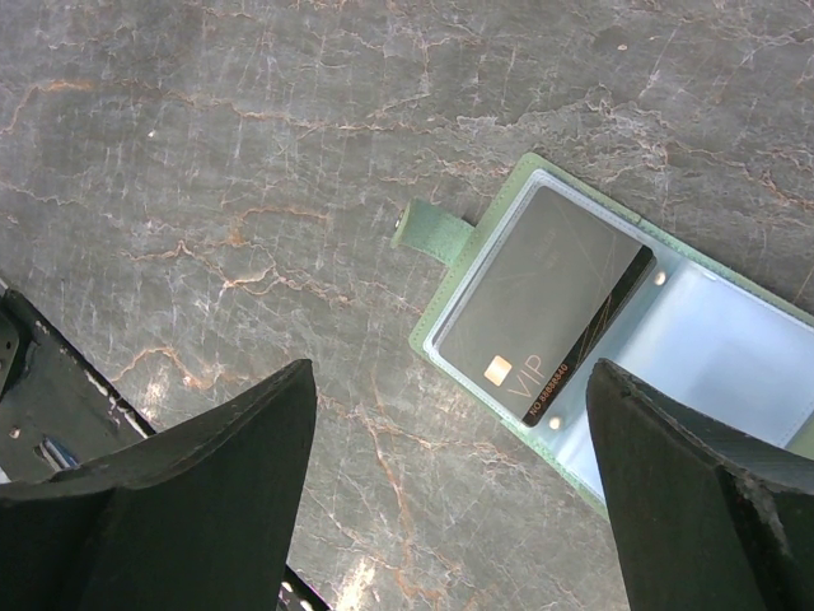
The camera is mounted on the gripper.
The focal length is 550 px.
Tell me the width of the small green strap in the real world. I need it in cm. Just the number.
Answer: 2.0
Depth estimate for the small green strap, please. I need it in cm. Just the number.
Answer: 24.5
